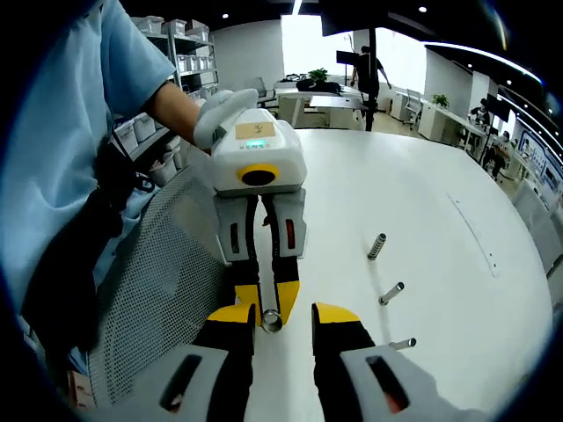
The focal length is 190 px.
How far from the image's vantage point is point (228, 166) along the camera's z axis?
4.26 inches

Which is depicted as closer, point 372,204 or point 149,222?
point 149,222

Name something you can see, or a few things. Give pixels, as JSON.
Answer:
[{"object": "blue shirt", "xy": [80, 132]}]

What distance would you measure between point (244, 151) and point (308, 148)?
1.744 ft

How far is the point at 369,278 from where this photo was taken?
0.866 ft

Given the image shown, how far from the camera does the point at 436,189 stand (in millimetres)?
415

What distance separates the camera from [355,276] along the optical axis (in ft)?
0.884

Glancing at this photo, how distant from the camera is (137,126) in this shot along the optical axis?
3.326 ft

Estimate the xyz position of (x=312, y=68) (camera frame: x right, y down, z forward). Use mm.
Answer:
(616, -3310, 3083)

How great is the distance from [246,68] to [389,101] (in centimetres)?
347.2

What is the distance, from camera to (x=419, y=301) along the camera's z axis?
0.221 m

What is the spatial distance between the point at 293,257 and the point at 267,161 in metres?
0.088

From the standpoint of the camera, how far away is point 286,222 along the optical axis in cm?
16.4

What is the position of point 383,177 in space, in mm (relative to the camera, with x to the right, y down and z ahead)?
(273, -113, 457)

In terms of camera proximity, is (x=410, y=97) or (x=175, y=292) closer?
(x=175, y=292)

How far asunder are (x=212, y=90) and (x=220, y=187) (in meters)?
3.242

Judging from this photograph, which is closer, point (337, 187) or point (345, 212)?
point (345, 212)

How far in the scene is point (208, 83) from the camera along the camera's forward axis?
2486 millimetres
